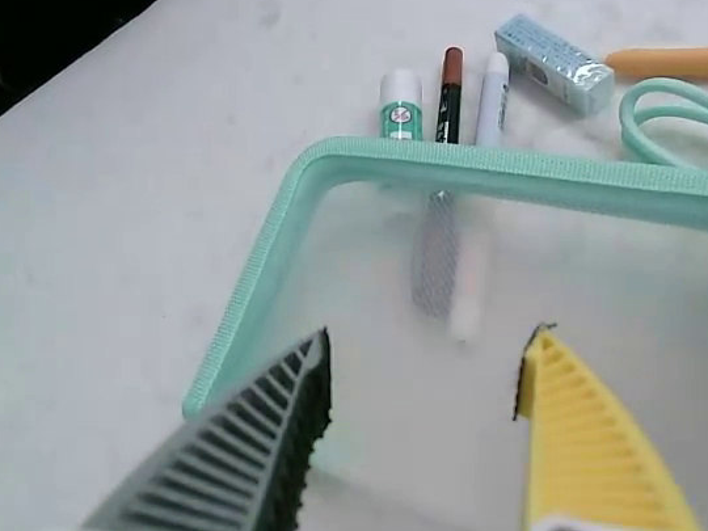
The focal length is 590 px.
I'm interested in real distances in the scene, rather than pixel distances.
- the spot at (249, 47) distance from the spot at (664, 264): 261 mm
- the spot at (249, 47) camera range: 353 mm
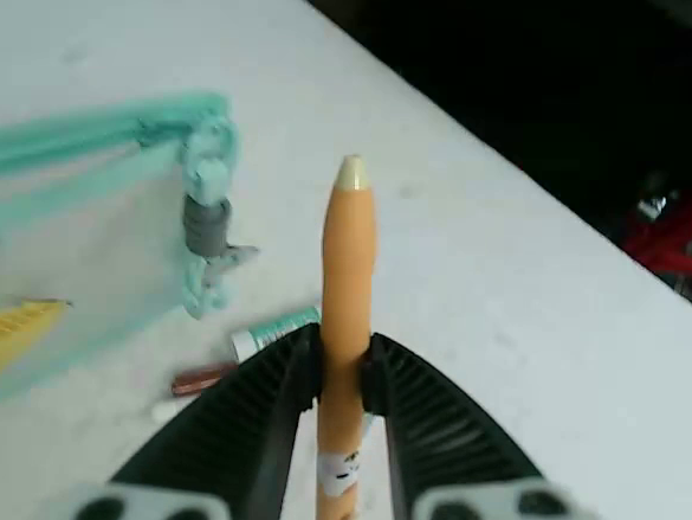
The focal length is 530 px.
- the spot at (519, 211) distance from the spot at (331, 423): 366 mm
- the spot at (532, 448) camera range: 375 mm
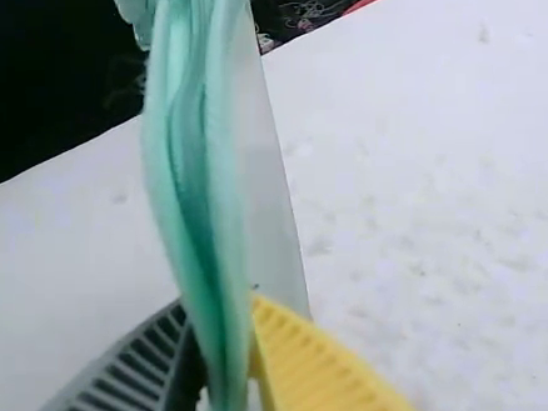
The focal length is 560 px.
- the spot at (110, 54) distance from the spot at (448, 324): 546 mm
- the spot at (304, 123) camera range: 467 mm
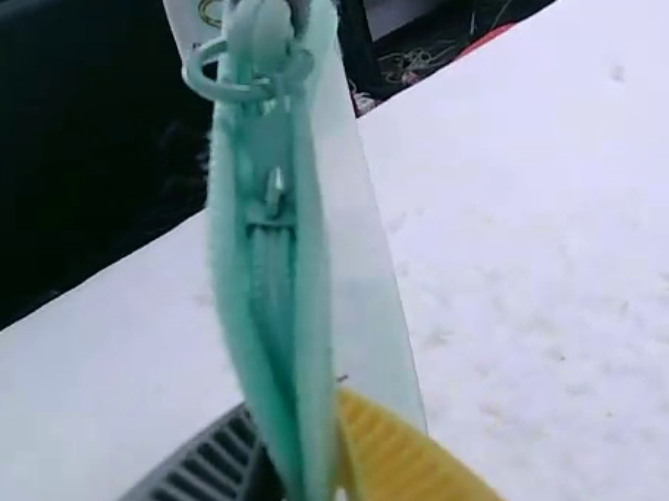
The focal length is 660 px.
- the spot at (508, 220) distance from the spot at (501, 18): 2263 mm
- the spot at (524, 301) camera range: 351 mm
